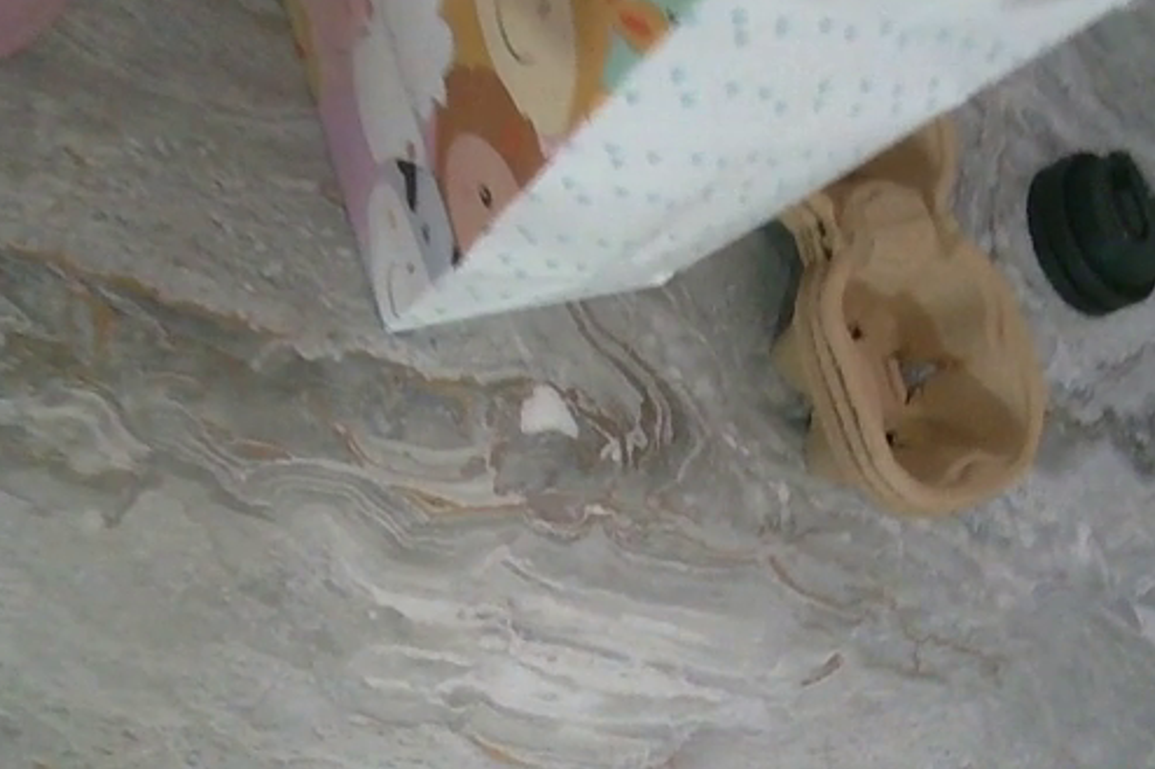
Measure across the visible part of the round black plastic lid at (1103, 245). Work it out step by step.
Physical size ≈ 8.6 cm
Edge pixels: (1067, 154), (1127, 304)
Size in pixels = sqrt((1127 - 1067)^2 + (304 - 154)^2) = 162 px
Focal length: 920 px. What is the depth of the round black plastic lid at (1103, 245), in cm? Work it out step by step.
Distance = focal length * physical size / size in pixels = 920 * 8.6 / 162 = 48.8 cm
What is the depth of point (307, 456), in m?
0.270
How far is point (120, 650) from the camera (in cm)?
23.6
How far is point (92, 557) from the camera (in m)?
0.236
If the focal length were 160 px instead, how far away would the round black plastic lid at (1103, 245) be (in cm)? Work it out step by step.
Distance = focal length * physical size / size in pixels = 160 * 8.6 / 162 = 8.5 cm
